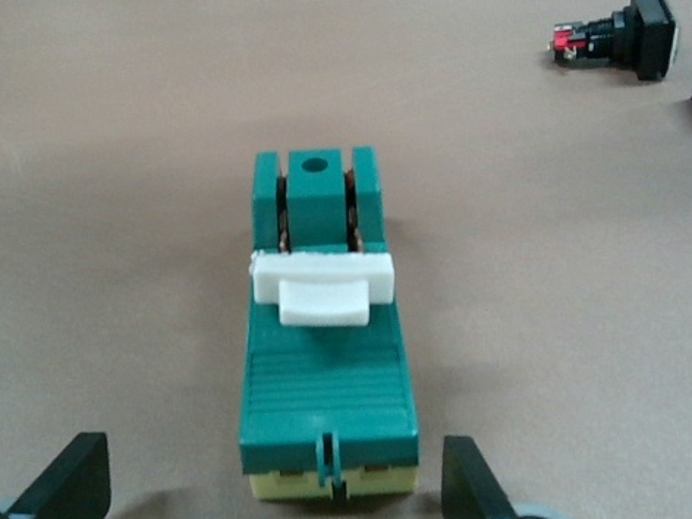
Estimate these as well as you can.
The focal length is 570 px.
What's the 3D distance pixel (178,175) to the load switch near (326,342)?
Options: 154 mm | 80 mm
154 mm
the load switch near (326,342) further than 100 mm from cam
Options: No | Yes
Yes
From the camera's point of view, which is nearer: pixel (402,223) or pixel (681,104)?
Options: pixel (681,104) | pixel (402,223)
pixel (402,223)
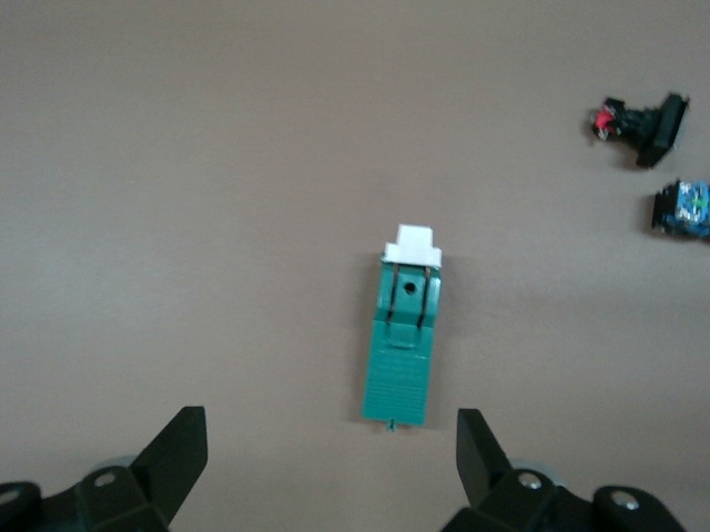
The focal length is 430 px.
What's the 3D distance pixel (659,246) to pixel (43,335)?
Options: 290 mm | 495 mm
495 mm
the load switch near (405,345) further than 640 mm from cam
Options: Yes | No
No
From the camera's point of view, which is nearer: pixel (591,507) or pixel (645,343)?
Options: pixel (645,343) | pixel (591,507)
pixel (591,507)
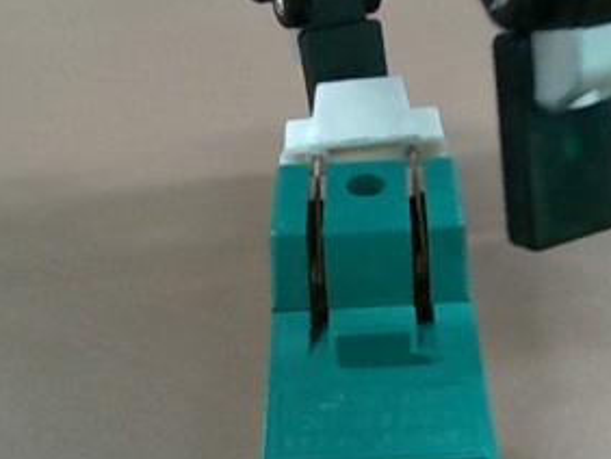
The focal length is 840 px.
What's the 3D distance pixel (534,414) to pixel (349,349)?
Options: 116 mm | 12 mm | 55 mm | 26 mm
55 mm
the load switch near (375,451) further than 70 mm from cam
Options: Yes | No
Yes
From the camera's point of view, which is nearer: pixel (81,347) or pixel (349,349)?
Options: pixel (349,349) | pixel (81,347)
pixel (349,349)
